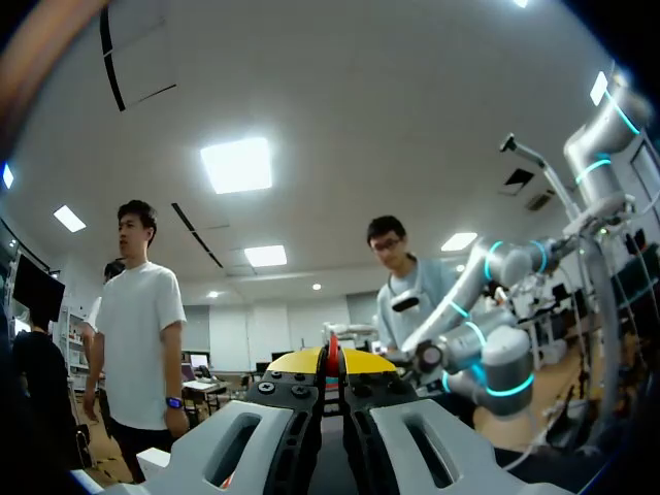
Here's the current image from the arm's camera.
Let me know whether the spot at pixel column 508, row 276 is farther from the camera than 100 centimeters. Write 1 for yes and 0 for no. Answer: 0
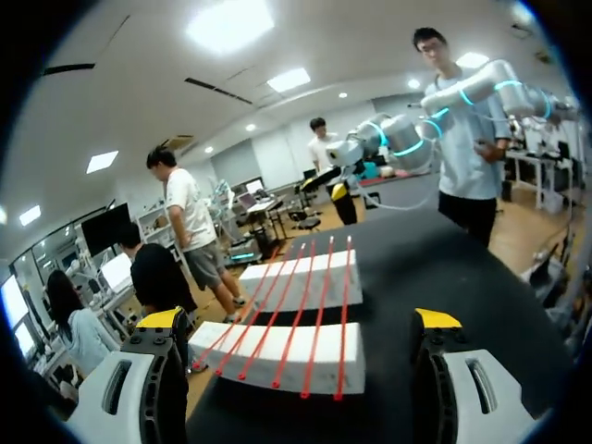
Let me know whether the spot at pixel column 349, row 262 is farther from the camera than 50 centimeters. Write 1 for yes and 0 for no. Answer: 0
